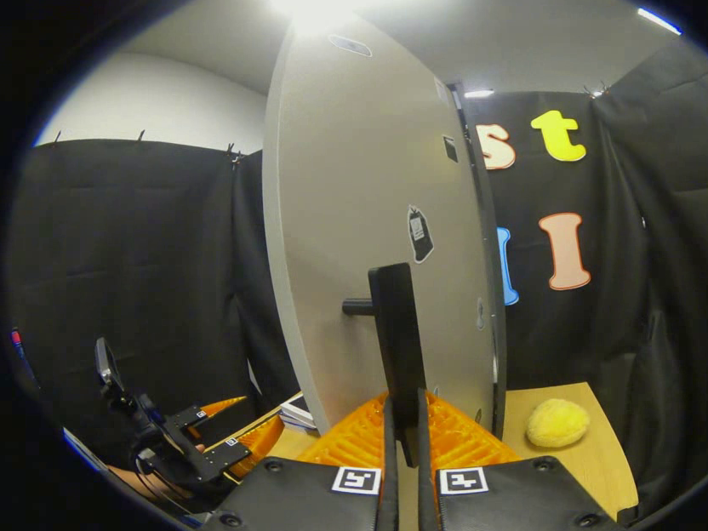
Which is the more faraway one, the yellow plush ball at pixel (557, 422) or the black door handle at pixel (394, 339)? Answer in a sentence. Of the yellow plush ball at pixel (557, 422) and the black door handle at pixel (394, 339), the more distant from the viewpoint is the yellow plush ball.
